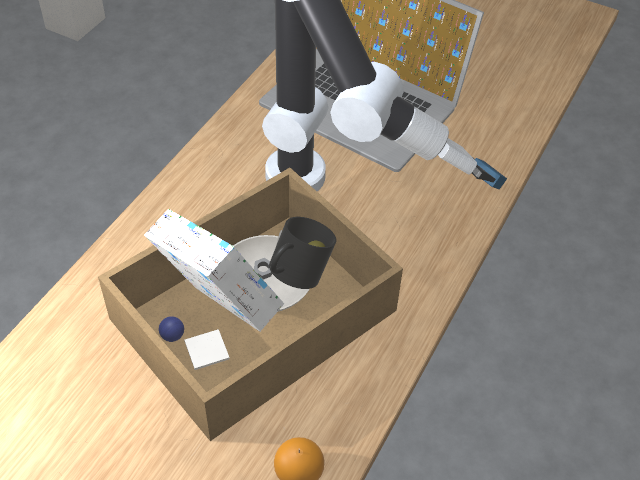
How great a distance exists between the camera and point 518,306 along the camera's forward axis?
8.077 ft

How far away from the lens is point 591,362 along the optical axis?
2.349 meters

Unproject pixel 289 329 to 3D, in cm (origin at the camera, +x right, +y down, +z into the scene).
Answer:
(-5.2, 15.4, 153.0)

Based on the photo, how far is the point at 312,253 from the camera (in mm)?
1459

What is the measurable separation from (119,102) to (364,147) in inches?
55.40

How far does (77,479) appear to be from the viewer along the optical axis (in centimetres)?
134.8

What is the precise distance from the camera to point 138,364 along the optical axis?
4.861 ft

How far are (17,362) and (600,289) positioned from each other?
1.654 meters

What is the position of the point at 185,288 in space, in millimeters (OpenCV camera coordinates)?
(-239, 86, 1582)

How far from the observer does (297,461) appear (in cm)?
130.2

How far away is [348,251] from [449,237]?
0.730 ft

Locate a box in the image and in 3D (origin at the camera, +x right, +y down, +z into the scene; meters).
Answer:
[215, 269], at (-0.154, 0.044, 1.314)

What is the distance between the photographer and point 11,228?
2.600 meters

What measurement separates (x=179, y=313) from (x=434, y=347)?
445mm

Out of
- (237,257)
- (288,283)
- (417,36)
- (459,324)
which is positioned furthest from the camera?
(459,324)

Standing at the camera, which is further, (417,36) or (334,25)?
(417,36)

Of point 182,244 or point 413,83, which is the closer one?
point 182,244

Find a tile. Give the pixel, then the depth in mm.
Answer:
(206,349), 1493 mm

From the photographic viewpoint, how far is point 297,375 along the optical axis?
145.8 cm
